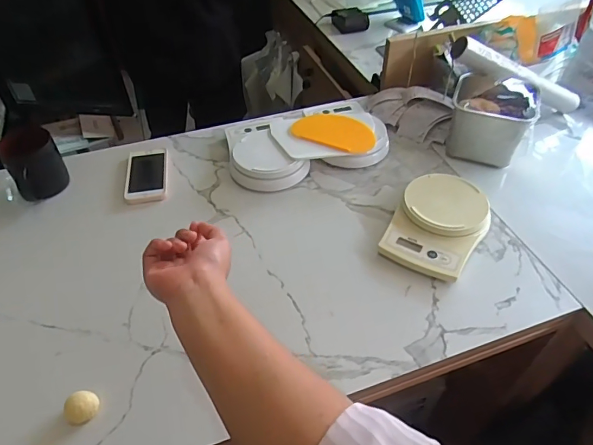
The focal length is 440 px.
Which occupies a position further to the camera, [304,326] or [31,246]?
[31,246]

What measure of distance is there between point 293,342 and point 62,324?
30.6 centimetres

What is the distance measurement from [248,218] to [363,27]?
75.5 centimetres

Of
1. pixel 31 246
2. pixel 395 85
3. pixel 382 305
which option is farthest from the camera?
pixel 395 85

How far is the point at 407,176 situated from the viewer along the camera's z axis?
777mm

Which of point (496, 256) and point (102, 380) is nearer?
point (102, 380)

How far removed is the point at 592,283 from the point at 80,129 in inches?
81.22

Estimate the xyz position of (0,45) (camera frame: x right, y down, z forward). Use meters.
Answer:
(-1.183, -0.707, 1.767)

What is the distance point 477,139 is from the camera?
0.760 meters

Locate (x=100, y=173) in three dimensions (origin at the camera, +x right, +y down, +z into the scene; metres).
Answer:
(-0.349, -0.087, 0.782)

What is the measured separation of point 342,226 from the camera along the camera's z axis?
68.7cm

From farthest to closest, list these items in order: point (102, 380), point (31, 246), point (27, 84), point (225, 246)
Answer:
point (27, 84) > point (31, 246) > point (102, 380) > point (225, 246)

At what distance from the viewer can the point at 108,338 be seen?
1.852ft

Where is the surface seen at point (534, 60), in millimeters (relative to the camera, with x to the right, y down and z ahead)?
(481, -328, 876)

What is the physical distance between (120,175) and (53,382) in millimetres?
375

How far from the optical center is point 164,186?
76.3 centimetres

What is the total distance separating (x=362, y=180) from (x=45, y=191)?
1.750ft

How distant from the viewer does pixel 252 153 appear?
759mm

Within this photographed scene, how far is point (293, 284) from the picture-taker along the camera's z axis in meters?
0.617

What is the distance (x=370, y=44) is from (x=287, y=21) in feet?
1.376

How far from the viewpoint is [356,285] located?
2.003 ft

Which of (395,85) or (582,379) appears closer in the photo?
(582,379)

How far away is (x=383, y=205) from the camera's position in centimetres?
71.6
